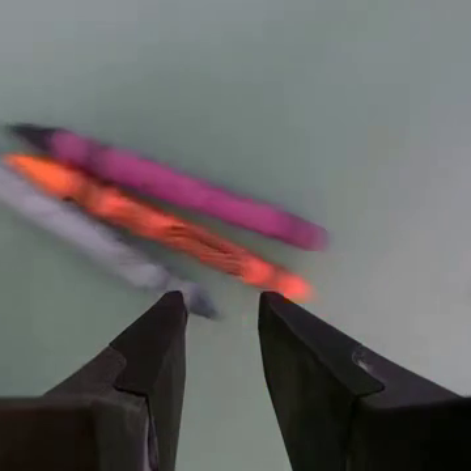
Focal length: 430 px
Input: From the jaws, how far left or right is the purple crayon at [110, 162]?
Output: 3.3 centimeters left
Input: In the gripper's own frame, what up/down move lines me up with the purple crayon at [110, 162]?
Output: 3.3 centimeters up
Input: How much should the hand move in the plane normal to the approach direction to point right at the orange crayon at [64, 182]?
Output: 4.7 centimeters left, 2.8 centimeters up
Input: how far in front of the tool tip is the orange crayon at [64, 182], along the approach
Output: 3.1 centimeters
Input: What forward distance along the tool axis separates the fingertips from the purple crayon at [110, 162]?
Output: 3.4 centimeters
